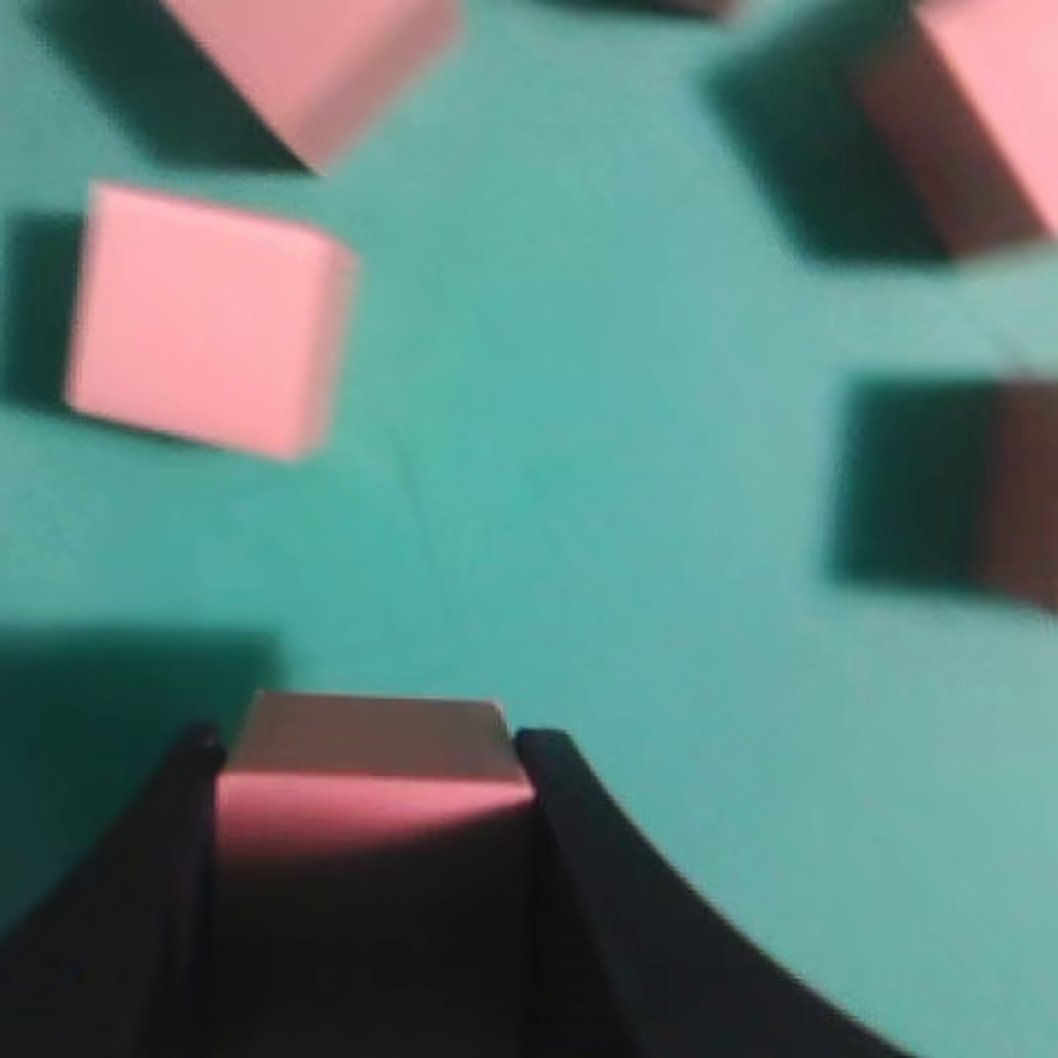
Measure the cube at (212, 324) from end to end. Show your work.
Real size ≈ 3.7 cm
Opposite edges: (78, 298), (338, 350)
Size in the image = √((338 − 78)² + (350 − 298)²) = 265 px
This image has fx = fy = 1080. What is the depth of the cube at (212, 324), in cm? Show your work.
Distance from the camera = focal length × real size / size in the image = 1080 × 3.7 / 265 = 15.1 cm
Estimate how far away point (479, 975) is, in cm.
9.7
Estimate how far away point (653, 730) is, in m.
0.169
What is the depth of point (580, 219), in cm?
16.4
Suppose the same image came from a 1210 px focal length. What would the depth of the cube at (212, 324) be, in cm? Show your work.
Distance from the camera = focal length × real size / size in the image = 1210 × 3.7 / 265 = 16.9 cm
